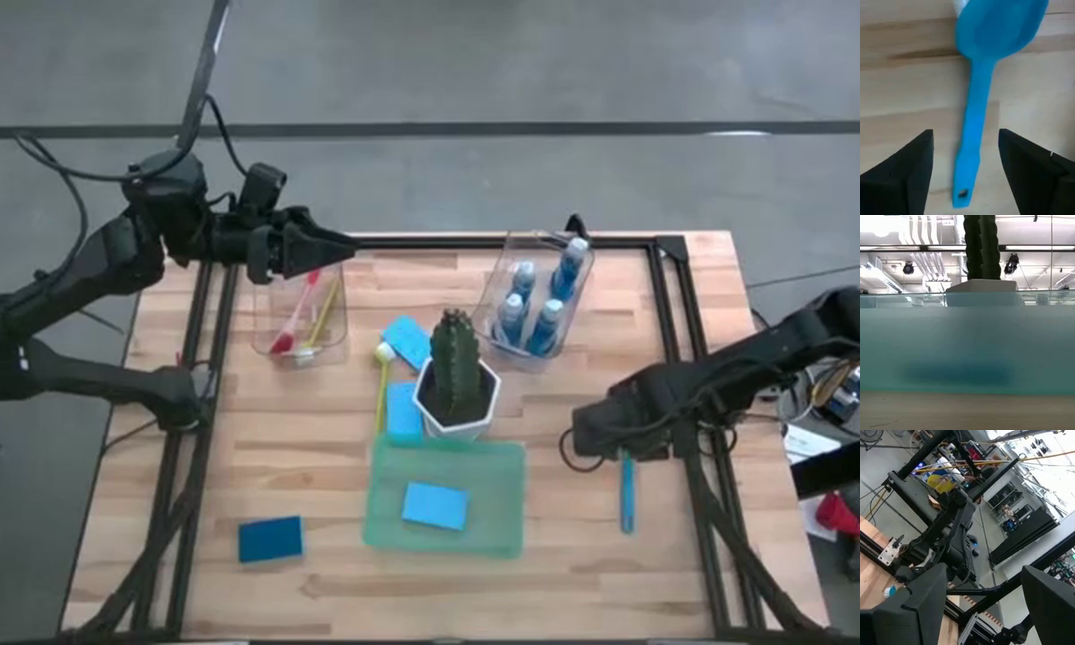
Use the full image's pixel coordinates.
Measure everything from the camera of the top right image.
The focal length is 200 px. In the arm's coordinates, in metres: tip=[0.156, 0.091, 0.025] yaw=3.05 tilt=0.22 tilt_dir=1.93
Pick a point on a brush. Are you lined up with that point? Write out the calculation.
Brush: pixel (983, 83)
Spot straight below the gripper: (962, 105)
Offset right in the image: about 0.012 m
Offset up in the image: about 0.018 m
Image right, in the arm's axes = (cos(yaw), sin(yaw)) = (cos(3.05), sin(3.05)) = (-0.996, 0.091)
Image up, in the arm's axes = (-sin(yaw), cos(yaw)) = (-0.091, -0.996)
Move = offset right * image right + offset up * image up = 0.012 * (-0.996, 0.091) + 0.018 * (-0.091, -0.996) = (-0.014, -0.017) m
Target = tip + move = (0.156, 0.091) + (-0.014, -0.017) = (0.142, 0.074) m
Distance to move = sqrt((-0.014)^2 + (-0.017)^2) = 0.022 m
Lined up (within 0.02 m)? 0.022 >= 0.02, so no
